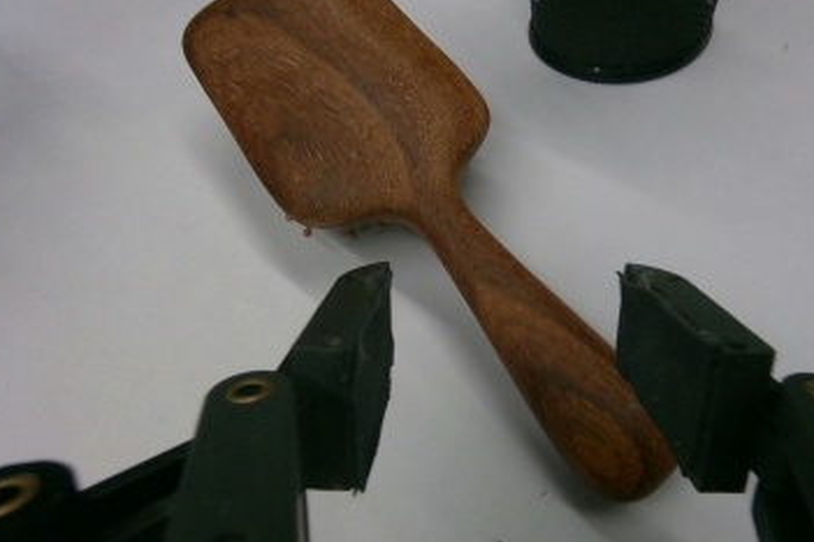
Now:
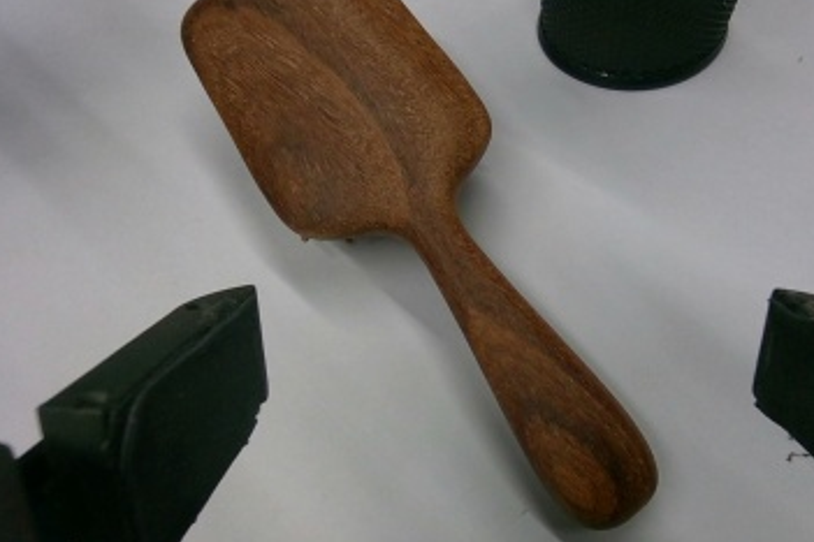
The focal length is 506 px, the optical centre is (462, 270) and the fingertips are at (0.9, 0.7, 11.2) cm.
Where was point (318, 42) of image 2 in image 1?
[317, 42]
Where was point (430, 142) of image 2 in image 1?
[430, 127]
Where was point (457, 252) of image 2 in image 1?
[462, 230]
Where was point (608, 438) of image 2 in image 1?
[628, 403]
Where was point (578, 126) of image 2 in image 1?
[573, 118]
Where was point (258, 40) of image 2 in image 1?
[258, 43]
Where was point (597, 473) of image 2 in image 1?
[619, 439]
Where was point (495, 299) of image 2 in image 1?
[502, 274]
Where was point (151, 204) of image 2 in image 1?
[151, 213]
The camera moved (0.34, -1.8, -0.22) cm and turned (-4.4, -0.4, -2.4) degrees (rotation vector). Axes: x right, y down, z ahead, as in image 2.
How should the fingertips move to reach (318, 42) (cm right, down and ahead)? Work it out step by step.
In image 1: (317, 42)
Lens distortion: small
Without the rotation = (317, 42) rotated by (4.4, 0.4, 2.4) degrees = (326, -12)
Parallax in y = -12 - 42 = -54 px
Pixels from centre = -12 - 270 = -282 px
Depth = (focal length · move down - pixels from centre · move ahead) / parallax = (506 · (-1.8) - (-282) · (-0.22)) / (-54) = (-910.8 - 62.04) / (-54) = -972.84 / (-54) = 18.0 cm
Right of the camera = (x - centre x) · depth / focal length = (318 - 462) · 18.0 / 506 = -5.1 cm
Down from the camera = (y - centre y) · depth / focal length = (42 - 270) · 18.0 / 506 = -8.1 cm
Offset = (right, down, depth) - fingertips = (-5.1, -8.1, 18.0) - (0.9, 0.7, 11.2) = (-6.0, -8.8, 6.8) cm
Is that point where the fingertips would close? no
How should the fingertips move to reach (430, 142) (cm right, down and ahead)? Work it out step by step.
In image 1: (430, 127)
Lens distortion: small
Without the rotation = (430, 127) rotated by (4.4, 0.4, 2.4) degrees = (440, 83)
Parallax in y = 83 - 142 = -59 px
Pixels from centre = 83 - 270 = -187 px
Depth = (focal length · move down - pixels from centre · move ahead) / parallax = (506 · (-1.8) - (-187) · (-0.22)) / (-59) = (-910.8 - 41.14) / (-59) = -951.94 / (-59) = 16.1 cm
Right of the camera = (x - centre x) · depth / focal length = (430 - 462) · 16.1 / 506 = -1.0 cm
Down from the camera = (y - centre y) · depth / focal length = (142 - 270) · 16.1 / 506 = -4.1 cm
Offset = (right, down, depth) - fingertips = (-1.0, -4.1, 16.1) - (0.9, 0.7, 11.2) = (-1.9, -4.8, 4.9) cm
Is that point where the fingertips would close? no
